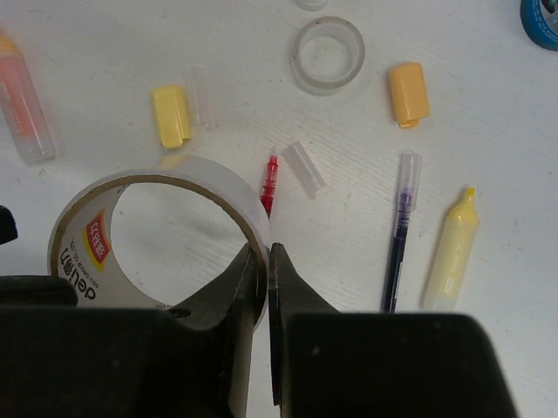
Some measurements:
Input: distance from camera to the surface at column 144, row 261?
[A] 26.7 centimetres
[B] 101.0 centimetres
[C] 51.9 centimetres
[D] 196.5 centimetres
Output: [A]
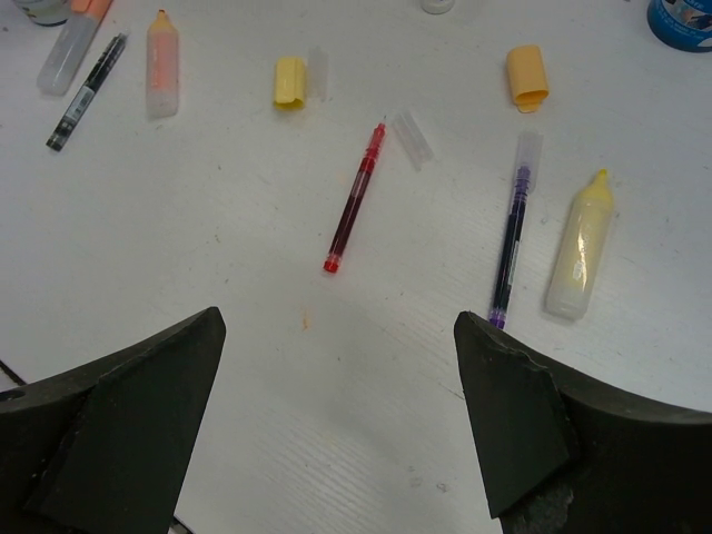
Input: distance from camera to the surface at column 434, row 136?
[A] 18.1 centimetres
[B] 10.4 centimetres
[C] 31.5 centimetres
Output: [C]
